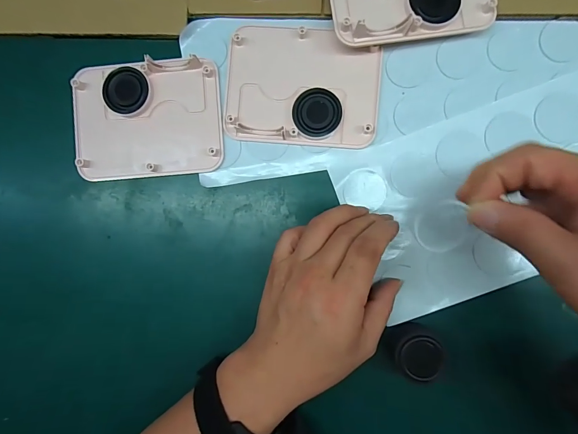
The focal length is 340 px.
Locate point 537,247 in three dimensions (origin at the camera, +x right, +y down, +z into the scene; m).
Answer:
(0.131, 0.016, 0.181)

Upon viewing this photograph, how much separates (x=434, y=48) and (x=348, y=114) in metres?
0.089

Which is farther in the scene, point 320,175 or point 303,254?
point 320,175

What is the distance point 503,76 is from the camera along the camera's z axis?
0.280 meters

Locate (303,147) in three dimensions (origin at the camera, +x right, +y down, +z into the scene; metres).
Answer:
(0.012, -0.058, 0.288)

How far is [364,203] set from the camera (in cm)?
28.6

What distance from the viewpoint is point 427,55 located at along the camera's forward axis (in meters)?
0.284

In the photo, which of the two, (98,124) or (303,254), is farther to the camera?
(98,124)

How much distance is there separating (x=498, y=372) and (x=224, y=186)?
284 millimetres

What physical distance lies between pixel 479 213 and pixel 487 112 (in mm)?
127

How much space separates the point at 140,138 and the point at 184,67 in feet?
0.232

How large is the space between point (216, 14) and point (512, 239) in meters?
0.279

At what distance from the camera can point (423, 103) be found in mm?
284

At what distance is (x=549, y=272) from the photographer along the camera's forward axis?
17.8cm

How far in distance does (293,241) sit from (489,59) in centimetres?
21.8

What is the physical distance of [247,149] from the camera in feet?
0.952

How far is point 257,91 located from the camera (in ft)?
0.945

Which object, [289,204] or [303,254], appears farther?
[289,204]

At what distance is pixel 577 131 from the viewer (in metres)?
0.275

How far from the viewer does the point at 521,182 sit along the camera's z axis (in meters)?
0.192

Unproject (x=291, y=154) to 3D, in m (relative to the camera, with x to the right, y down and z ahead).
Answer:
(0.002, -0.052, 0.289)
